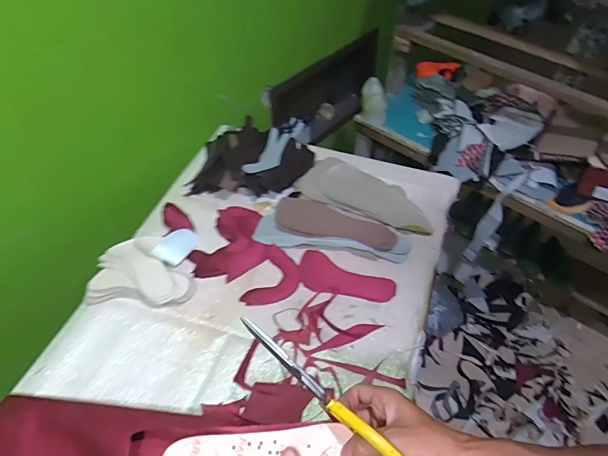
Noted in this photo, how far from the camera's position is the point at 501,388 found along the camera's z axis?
133.9 cm

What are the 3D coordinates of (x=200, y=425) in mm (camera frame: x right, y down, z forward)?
(-151, 292, 607)

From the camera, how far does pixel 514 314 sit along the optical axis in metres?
1.52

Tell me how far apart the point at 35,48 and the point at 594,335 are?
7.376 feet

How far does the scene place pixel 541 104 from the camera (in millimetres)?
1122

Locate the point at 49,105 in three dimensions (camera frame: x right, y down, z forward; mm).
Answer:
(-892, -434, 1495)

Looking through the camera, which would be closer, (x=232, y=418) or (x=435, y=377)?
(x=232, y=418)

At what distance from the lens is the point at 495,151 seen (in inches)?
42.06

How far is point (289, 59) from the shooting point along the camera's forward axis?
185.6 cm

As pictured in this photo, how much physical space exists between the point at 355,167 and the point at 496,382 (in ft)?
3.23

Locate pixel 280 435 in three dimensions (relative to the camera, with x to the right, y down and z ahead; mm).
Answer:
(-20, 184, 357)

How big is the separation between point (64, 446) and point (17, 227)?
4.082 ft

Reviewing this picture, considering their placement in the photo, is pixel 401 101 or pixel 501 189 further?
pixel 401 101

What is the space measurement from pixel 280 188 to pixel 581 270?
1.15m

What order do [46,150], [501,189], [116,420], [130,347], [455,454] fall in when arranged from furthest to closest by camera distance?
[46,150]
[501,189]
[130,347]
[116,420]
[455,454]

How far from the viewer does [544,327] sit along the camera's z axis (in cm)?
147.5

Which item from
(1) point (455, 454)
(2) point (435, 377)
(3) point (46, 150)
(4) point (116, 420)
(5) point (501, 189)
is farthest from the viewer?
(3) point (46, 150)

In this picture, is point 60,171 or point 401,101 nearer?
point 401,101

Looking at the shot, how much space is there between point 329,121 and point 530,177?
40.05 inches

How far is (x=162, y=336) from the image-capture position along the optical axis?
716mm

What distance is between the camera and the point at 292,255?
2.646ft

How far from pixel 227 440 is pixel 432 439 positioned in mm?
175

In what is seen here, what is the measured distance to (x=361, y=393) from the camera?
0.41m
